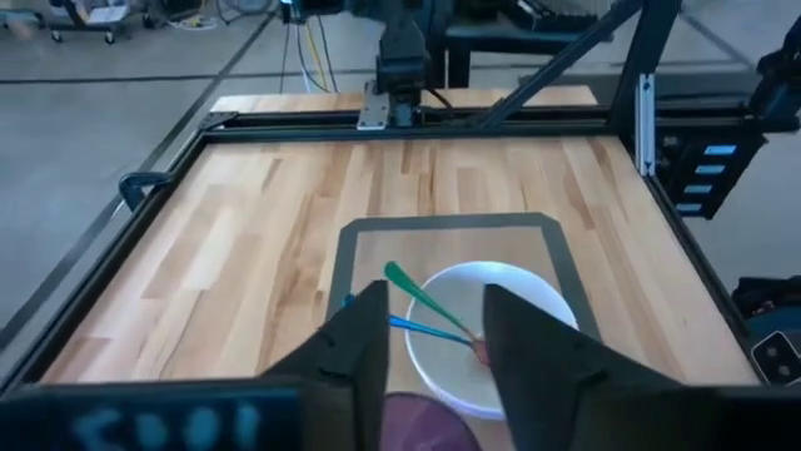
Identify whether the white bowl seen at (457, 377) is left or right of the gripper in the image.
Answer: Right
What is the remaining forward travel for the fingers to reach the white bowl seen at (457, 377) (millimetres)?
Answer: Approx. 199 millimetres
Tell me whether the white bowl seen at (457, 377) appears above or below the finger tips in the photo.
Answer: Below
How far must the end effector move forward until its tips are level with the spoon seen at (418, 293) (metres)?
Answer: Approx. 0.241 metres
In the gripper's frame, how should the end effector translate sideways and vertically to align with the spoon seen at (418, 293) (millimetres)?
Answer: Right: 3 millimetres, then down: 131 millimetres
